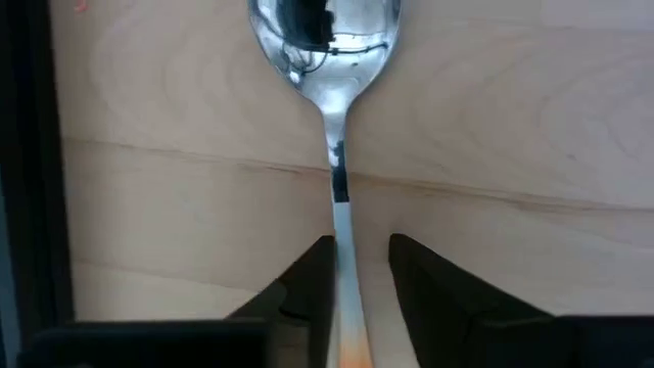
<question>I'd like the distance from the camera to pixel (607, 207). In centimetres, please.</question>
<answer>8.9 centimetres from the camera.</answer>
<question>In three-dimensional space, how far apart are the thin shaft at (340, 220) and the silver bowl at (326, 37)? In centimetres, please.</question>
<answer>Best guess: 5.0 centimetres.</answer>
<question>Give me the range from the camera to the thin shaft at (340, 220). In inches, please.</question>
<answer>Roughly 3.8 inches from the viewpoint.</answer>
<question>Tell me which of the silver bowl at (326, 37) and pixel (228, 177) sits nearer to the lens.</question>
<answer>The silver bowl at (326, 37) is in front.</answer>
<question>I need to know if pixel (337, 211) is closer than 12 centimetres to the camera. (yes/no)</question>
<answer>Yes</answer>
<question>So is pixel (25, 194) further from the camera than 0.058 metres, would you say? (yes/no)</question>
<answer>Yes</answer>
